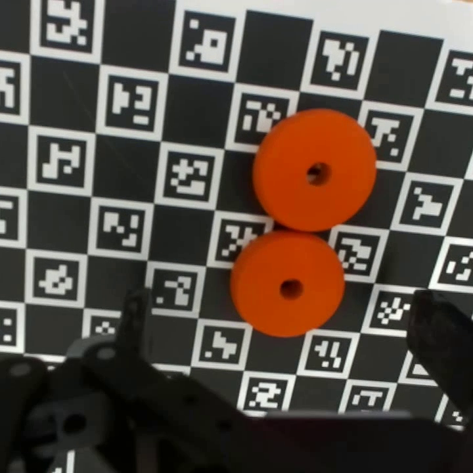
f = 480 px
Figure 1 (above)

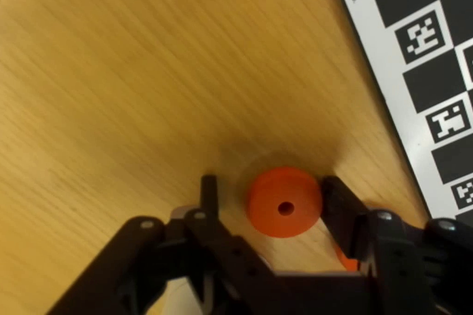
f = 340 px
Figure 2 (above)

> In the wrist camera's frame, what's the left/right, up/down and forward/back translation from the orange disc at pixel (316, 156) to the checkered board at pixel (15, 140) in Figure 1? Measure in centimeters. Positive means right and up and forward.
(-9.0, 0.6, 0.4)
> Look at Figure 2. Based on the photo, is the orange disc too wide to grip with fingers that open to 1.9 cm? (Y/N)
Y
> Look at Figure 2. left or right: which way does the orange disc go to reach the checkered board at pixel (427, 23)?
right
